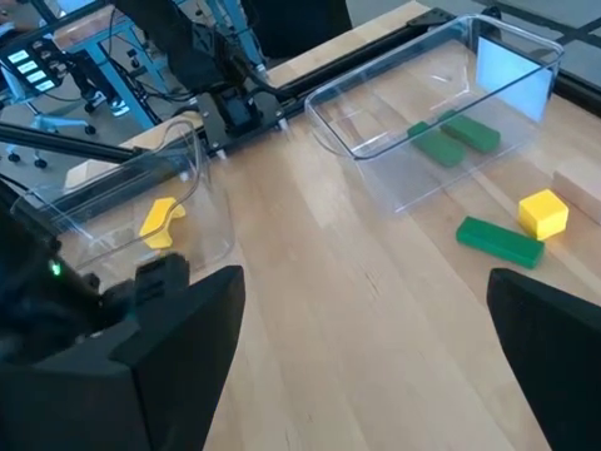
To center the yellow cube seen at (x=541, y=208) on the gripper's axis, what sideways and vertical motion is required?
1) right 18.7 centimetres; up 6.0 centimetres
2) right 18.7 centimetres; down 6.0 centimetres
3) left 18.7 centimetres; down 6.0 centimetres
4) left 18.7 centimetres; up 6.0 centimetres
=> 2
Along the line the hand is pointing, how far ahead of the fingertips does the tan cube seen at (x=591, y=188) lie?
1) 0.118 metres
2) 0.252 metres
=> 2
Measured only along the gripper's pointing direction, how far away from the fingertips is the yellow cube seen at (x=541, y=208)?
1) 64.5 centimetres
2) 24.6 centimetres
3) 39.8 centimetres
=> 2
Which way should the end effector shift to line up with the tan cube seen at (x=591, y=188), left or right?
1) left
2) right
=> 2
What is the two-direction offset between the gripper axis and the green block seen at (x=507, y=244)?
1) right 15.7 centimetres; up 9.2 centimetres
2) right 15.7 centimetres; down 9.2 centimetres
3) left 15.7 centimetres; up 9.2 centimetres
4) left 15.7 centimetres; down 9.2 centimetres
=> 2
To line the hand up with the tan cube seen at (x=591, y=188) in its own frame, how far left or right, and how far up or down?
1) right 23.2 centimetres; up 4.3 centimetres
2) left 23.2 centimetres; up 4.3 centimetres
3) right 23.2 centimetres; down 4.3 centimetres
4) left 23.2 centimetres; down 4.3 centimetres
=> 3
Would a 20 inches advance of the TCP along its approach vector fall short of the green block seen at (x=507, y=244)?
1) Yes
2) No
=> 2
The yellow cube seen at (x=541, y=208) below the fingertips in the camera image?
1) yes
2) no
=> 2
